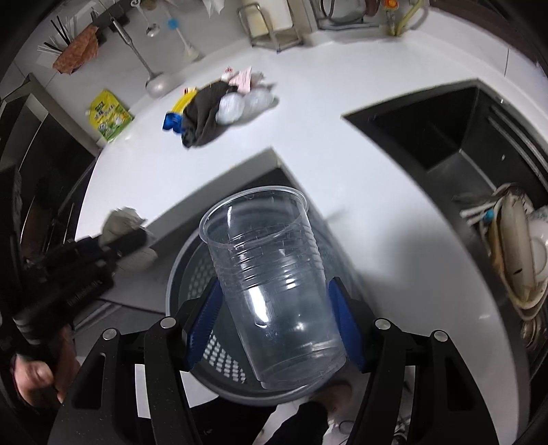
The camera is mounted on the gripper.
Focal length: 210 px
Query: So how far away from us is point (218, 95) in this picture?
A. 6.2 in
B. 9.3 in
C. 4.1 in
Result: B. 9.3 in
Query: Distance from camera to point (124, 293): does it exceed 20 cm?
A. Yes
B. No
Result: A. Yes
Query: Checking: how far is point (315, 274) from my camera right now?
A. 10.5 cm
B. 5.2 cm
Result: A. 10.5 cm
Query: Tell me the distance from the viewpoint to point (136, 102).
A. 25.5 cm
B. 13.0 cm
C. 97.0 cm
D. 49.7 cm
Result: D. 49.7 cm
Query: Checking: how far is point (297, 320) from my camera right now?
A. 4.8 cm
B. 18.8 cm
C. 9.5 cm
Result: C. 9.5 cm
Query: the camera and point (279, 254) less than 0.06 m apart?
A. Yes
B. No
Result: B. No
